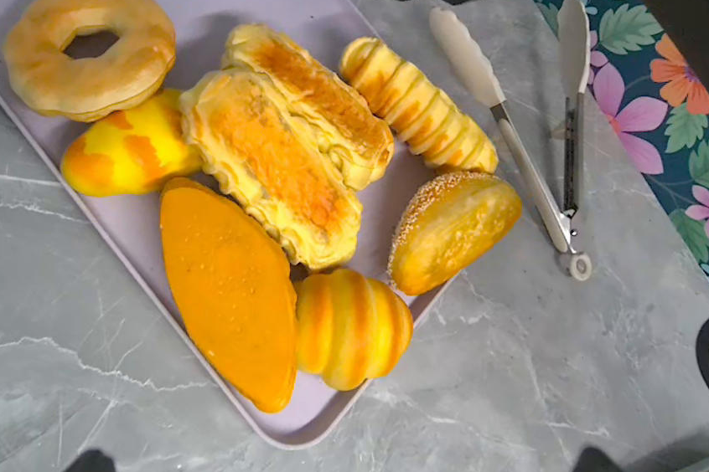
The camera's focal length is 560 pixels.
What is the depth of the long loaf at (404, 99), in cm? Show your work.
Actual size ~ 13.1 cm
Opposite edges: (349, 45), (477, 170)
Size in the image = sqrt((477 - 349)**2 + (170 - 45)**2) = 179 px
Depth = focal length * actual size / size in the image = 560 * 13.1 / 179 = 41.0 cm
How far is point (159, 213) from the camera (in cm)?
33.9
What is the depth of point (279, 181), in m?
0.340
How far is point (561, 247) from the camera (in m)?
0.484
